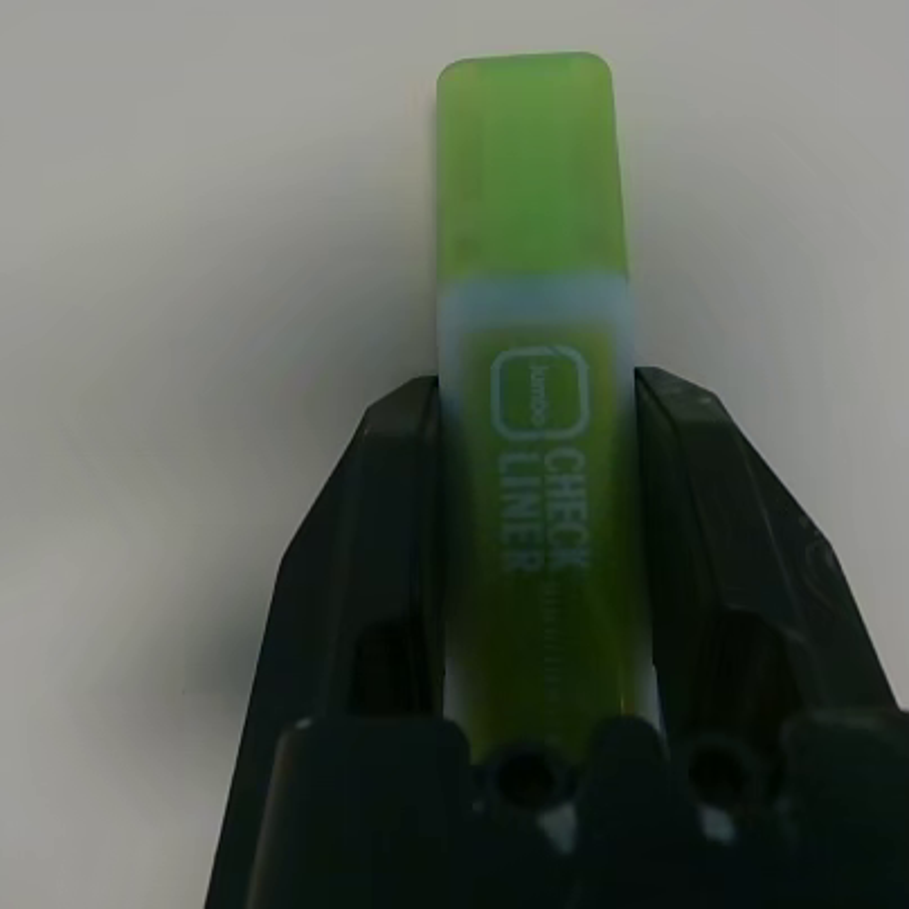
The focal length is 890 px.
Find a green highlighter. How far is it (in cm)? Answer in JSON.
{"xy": [534, 300], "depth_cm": 10.9}
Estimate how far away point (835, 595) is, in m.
0.080
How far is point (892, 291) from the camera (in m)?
0.121
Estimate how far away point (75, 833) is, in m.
0.108
